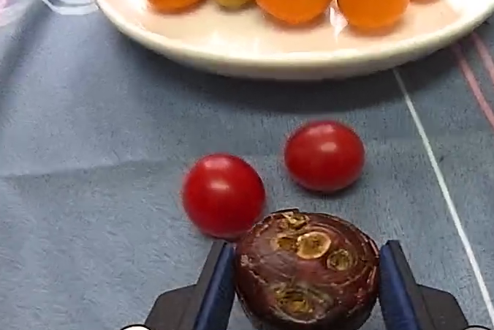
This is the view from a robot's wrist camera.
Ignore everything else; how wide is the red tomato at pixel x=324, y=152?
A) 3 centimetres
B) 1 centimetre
A)
